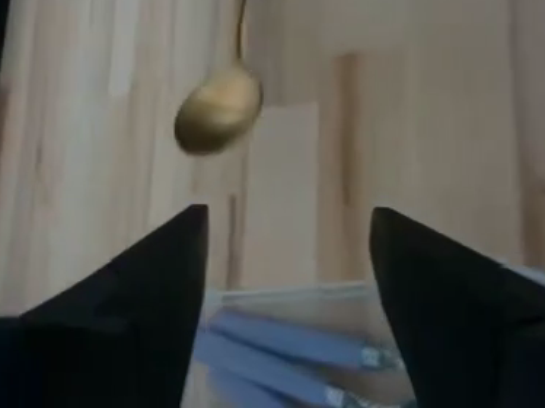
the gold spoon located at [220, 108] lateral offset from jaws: left: 23 millimeters
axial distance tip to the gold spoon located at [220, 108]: 73 millimeters
